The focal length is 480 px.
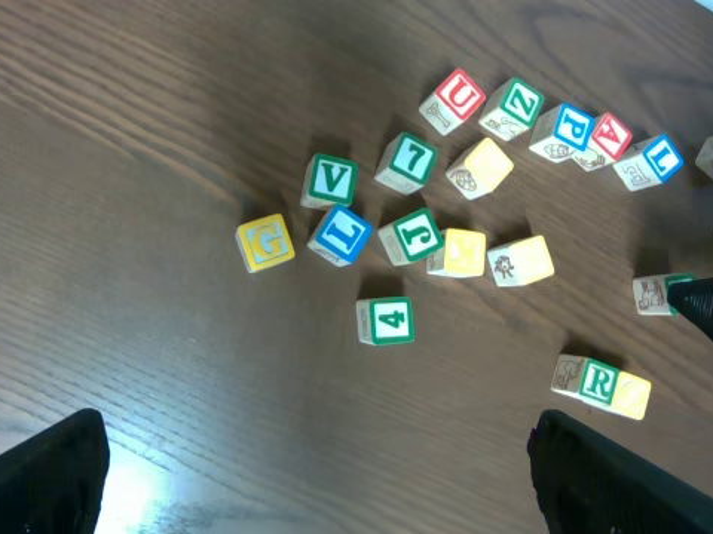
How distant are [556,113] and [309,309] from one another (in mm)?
240

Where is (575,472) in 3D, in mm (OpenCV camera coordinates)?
(35, 33, 81)

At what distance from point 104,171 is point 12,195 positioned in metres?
0.058

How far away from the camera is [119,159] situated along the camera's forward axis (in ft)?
1.020

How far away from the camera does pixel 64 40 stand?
1.007ft

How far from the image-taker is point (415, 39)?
382 millimetres

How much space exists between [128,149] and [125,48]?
0.071 metres

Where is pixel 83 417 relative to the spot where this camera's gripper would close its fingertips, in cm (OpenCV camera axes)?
(-4.2, -0.6, -0.9)

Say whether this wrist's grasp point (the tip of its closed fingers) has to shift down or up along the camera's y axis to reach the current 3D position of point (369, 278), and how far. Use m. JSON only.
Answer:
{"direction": "up", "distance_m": 0.026}

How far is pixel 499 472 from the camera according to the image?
37.3 centimetres

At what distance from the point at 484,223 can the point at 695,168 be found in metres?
0.217

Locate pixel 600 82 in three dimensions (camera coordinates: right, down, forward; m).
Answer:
(0.208, -0.159, 0.430)

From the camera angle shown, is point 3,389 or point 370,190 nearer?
point 3,389

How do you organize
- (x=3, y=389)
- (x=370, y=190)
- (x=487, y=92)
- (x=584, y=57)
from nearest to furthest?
(x=3, y=389) → (x=370, y=190) → (x=487, y=92) → (x=584, y=57)

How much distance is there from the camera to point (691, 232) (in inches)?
17.47

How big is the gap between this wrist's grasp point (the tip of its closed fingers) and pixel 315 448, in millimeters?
258

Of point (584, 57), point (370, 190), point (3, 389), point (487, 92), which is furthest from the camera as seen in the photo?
point (584, 57)

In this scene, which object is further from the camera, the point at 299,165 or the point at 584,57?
the point at 584,57

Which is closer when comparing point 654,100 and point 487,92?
point 487,92

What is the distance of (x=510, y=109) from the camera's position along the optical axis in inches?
14.40

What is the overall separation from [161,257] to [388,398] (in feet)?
0.618

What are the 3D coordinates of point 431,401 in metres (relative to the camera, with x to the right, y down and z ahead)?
(0.054, 0.099, 0.362)

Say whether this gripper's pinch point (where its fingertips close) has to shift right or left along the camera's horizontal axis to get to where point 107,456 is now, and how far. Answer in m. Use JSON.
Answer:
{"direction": "left", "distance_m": 0.042}

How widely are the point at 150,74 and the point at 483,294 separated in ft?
0.953

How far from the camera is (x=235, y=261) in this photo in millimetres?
328

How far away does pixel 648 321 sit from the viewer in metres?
0.423

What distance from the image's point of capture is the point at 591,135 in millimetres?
385
